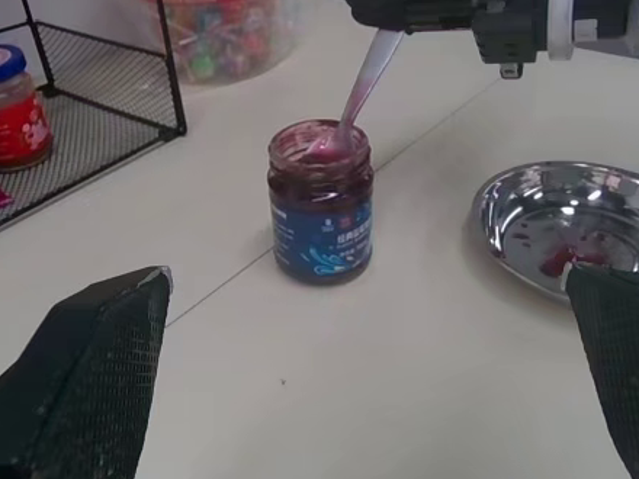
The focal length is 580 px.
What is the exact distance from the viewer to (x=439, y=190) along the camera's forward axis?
1.306 ft

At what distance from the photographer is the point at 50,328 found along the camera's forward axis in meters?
0.072

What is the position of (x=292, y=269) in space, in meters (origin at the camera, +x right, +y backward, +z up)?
(-0.015, -0.319, -0.017)

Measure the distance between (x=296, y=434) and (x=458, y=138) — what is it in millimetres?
294

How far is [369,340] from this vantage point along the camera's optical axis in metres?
0.293

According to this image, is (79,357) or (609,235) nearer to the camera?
(79,357)

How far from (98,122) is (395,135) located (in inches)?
10.27

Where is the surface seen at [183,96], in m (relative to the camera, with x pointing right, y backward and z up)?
(-0.129, -0.542, 0.136)

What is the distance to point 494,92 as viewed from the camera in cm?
52.8

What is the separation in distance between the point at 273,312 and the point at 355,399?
72mm

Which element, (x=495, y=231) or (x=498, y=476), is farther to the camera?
(x=495, y=231)

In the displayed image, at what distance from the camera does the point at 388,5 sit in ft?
0.974

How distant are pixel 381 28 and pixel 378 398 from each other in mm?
195

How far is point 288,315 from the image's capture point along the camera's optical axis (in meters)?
0.310

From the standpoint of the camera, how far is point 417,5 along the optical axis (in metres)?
0.287

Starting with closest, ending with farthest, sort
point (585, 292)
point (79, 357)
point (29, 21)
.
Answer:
point (79, 357)
point (585, 292)
point (29, 21)

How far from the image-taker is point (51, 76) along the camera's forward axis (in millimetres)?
554

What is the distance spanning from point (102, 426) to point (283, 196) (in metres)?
0.228

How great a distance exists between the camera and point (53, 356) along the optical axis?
0.067 metres

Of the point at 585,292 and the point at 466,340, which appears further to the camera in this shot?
the point at 466,340

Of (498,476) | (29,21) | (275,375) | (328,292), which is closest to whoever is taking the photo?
(498,476)

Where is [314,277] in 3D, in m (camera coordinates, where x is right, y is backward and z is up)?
(-0.003, -0.318, -0.022)

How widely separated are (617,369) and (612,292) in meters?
0.012
